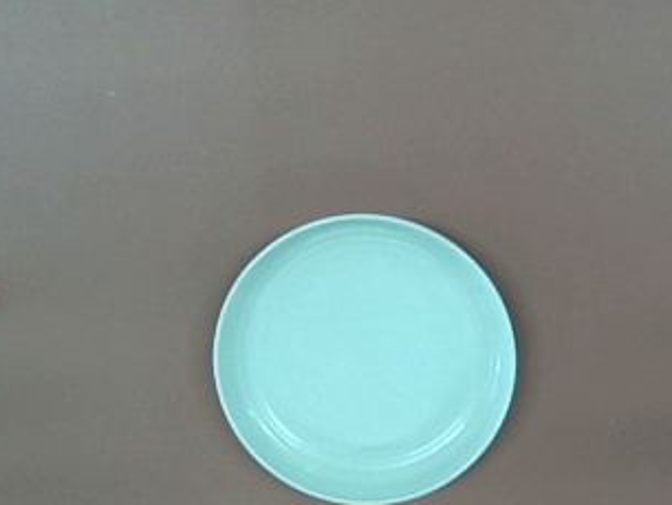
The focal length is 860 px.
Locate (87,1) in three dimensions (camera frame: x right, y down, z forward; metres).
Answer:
(-0.155, -0.158, 0.574)

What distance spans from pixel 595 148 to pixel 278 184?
0.684ft

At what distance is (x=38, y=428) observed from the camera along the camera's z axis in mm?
620

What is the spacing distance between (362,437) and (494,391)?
0.099 meters

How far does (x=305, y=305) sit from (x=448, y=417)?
0.124 m

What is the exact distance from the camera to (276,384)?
587 mm

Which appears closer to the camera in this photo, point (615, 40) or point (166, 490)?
point (615, 40)

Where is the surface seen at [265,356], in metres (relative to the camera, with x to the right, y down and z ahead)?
(-0.047, 0.071, 0.585)

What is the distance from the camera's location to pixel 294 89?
0.565 meters

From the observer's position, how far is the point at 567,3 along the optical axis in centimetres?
53.5

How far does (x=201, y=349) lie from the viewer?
1.957 feet

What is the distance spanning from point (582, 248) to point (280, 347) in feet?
0.700

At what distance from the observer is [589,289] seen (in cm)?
55.6

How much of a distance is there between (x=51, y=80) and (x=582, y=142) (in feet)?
1.135

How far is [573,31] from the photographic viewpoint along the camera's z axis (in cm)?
53.7

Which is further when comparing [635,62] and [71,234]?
[71,234]

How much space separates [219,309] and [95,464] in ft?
0.479

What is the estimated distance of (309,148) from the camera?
56.8cm

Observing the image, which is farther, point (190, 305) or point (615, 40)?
point (190, 305)

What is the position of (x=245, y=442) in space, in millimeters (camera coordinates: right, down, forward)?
(-60, 128, 578)

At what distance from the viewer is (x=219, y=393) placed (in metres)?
0.600
